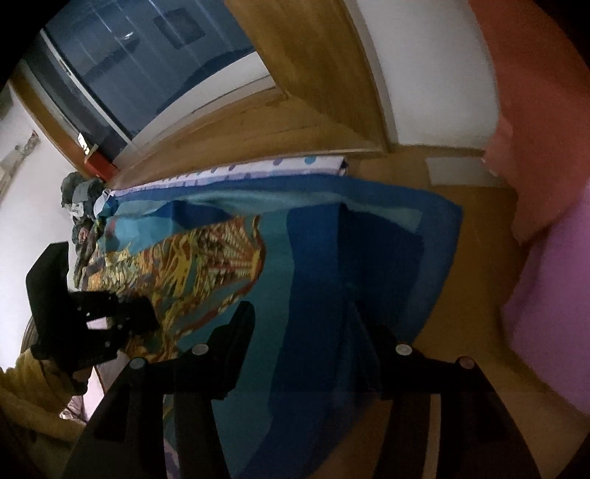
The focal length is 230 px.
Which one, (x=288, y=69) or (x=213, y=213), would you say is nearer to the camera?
(x=288, y=69)

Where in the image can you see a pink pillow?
(553,295)

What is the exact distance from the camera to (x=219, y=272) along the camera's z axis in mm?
215

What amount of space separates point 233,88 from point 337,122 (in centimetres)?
23.3

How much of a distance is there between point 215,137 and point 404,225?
0.897 ft

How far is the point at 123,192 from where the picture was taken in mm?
643

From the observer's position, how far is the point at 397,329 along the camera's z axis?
0.14m

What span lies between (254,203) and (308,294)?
130mm

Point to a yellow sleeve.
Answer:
(33, 398)

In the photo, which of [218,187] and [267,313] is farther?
[218,187]

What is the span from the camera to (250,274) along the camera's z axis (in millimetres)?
199

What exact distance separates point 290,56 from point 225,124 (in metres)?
0.14

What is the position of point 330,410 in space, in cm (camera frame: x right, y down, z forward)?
(2.1, 10.4, 11.8)

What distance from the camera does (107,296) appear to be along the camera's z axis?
0.23 m

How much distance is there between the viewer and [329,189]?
212 mm

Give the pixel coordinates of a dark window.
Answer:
(147, 63)

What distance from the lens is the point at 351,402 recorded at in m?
0.12

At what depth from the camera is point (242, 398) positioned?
5.60 inches

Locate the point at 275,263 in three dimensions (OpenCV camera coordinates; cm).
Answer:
(-1.9, 1.3, 19.1)

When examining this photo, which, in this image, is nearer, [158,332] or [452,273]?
[452,273]
